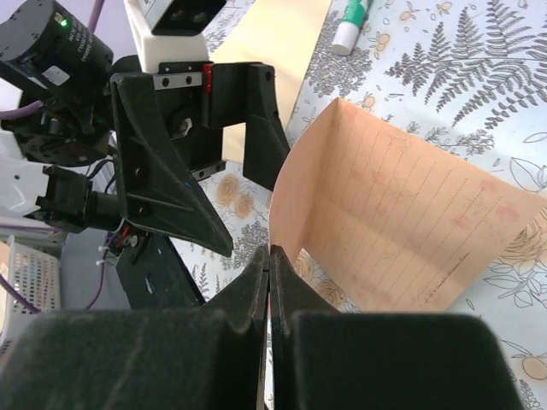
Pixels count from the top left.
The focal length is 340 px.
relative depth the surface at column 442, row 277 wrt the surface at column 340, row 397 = 17 cm
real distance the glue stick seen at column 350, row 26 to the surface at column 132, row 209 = 25 cm
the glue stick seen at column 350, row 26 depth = 31 cm
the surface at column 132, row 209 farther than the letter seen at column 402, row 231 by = 3 cm
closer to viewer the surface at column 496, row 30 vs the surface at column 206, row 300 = the surface at column 496, row 30
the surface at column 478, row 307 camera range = 20 cm
